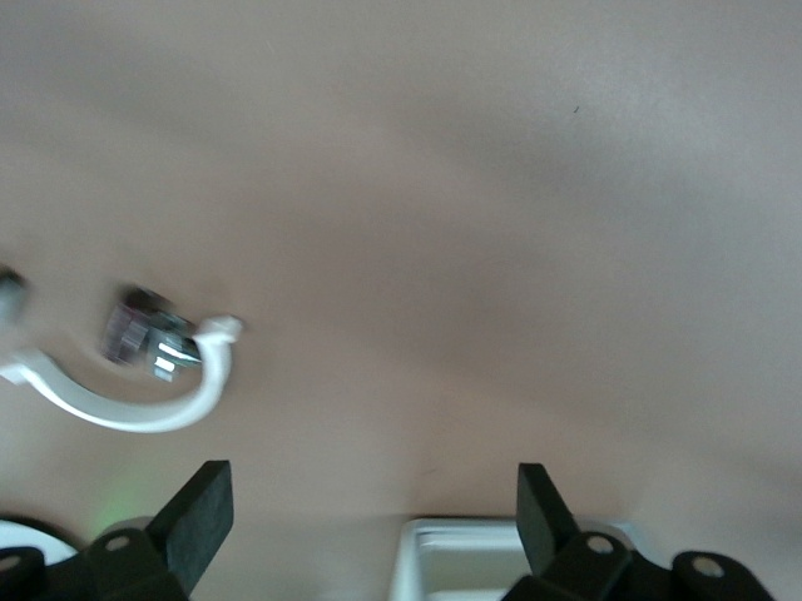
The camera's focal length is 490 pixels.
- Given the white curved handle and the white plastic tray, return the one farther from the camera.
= white plastic tray
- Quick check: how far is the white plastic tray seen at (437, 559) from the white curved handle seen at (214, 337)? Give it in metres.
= 0.360
